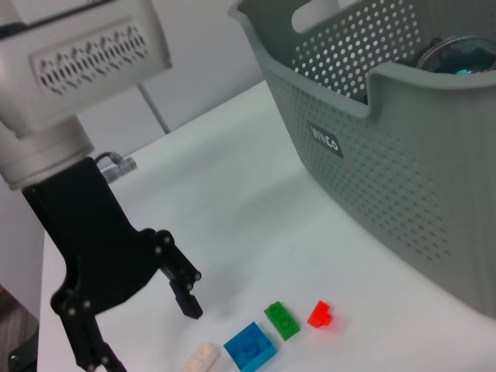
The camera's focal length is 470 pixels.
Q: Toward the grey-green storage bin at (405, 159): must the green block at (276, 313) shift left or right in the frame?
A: right
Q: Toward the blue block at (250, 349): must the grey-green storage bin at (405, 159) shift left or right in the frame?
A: left
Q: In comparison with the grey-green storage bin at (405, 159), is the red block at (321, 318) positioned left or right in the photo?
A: left
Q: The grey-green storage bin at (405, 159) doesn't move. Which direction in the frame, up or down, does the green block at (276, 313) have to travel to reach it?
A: up
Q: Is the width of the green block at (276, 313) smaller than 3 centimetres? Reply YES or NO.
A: YES
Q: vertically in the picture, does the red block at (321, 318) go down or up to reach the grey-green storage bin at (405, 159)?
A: up
